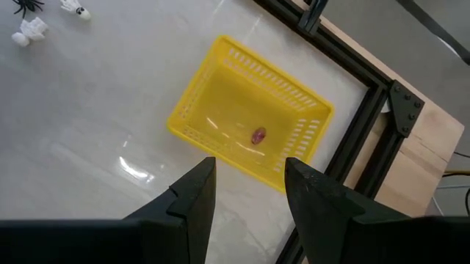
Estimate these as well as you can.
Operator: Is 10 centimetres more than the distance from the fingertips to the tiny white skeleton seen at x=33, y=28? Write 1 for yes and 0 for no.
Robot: 0
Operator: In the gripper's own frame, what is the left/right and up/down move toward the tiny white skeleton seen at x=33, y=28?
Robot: Left 22.1 centimetres; up 6.9 centimetres.
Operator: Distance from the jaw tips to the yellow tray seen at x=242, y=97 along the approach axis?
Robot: 20.2 centimetres.
